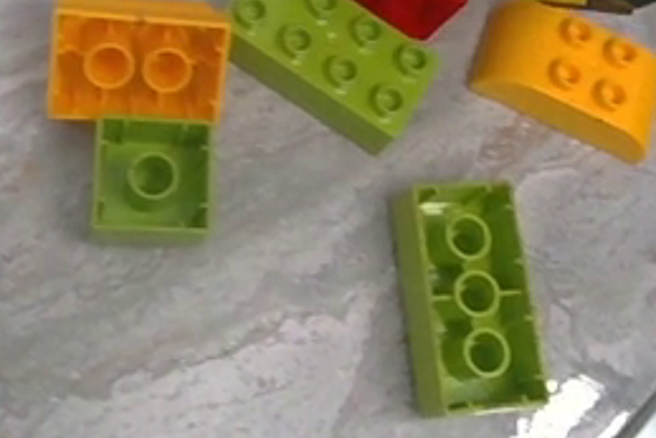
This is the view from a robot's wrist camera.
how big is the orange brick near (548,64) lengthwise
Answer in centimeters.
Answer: I'd guess 6.0 cm.
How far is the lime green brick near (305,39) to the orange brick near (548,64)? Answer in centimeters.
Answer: Just about 8.0 cm.
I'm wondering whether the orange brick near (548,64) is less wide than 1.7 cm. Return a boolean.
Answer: False
